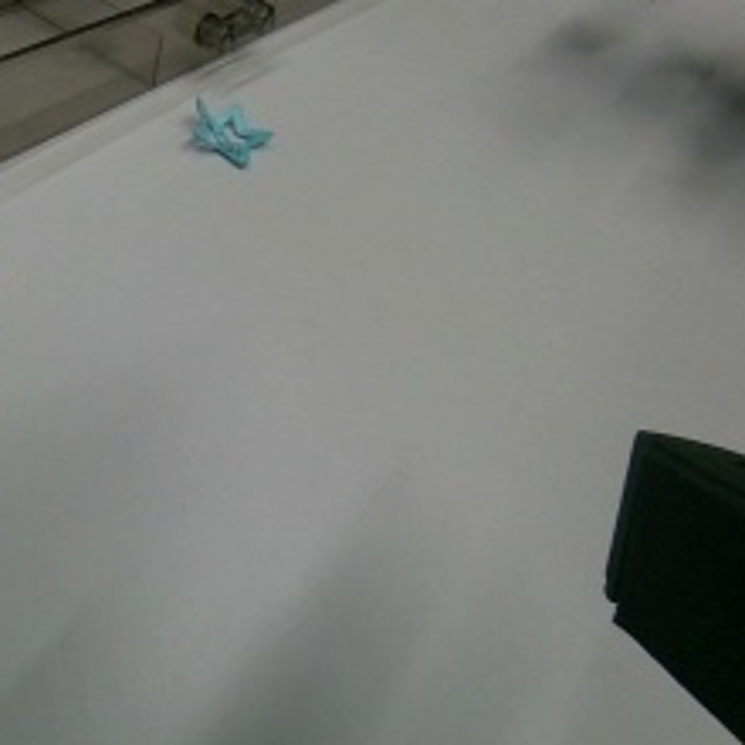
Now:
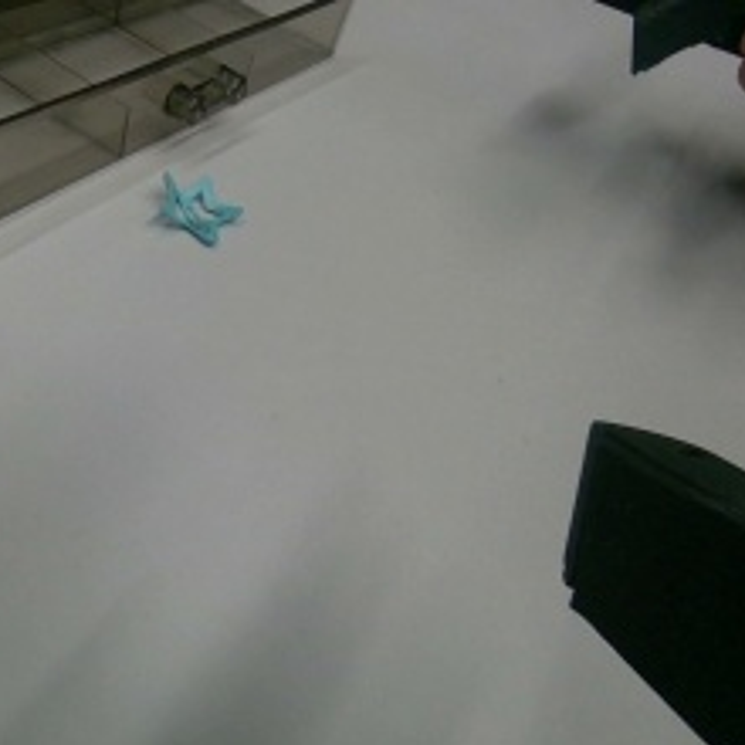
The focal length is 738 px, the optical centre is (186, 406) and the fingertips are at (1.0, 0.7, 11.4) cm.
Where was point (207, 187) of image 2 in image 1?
[238, 113]
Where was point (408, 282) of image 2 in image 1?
[433, 202]
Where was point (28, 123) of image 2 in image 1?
[66, 49]
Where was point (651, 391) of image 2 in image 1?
[687, 316]
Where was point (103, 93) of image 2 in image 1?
[135, 20]
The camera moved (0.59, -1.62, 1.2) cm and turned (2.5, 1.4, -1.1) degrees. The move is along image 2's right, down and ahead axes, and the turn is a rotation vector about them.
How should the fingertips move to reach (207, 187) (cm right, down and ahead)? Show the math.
In image 1: (238, 113)
Lens distortion: small
Without the rotation = (238, 113) rotated by (-2.5, -1.4, 1.1) degrees = (224, 151)
Parallax in y = 151 − 187 = -36 px
Pixels from centre = 151 − 406 = -255 px
Depth = (focal length × move down − pixels from centre × move ahead) ÷ parallax = (738 × (-1.62) − (-255) × 1.2) ÷ (-36) = (-1195.56 − (-306)) ÷ (-36) = -889.56 ÷ (-36) = 24.7 cm
Right of the camera = (x − centre x) × depth ÷ focal length = (207 − 186) × 24.7 ÷ 738 = 0.7 cm
Down from the camera = (y − centre y) × depth ÷ focal length = (187 − 406) × 24.7 ÷ 738 = -7.3 cm
Offset = (right, down, depth) − fingertips = (0.7, -7.3, 24.7) − (1.0, 0.7, 11.4) = (-0.3, -8.0, 13.3) cm
Between the fingers? no
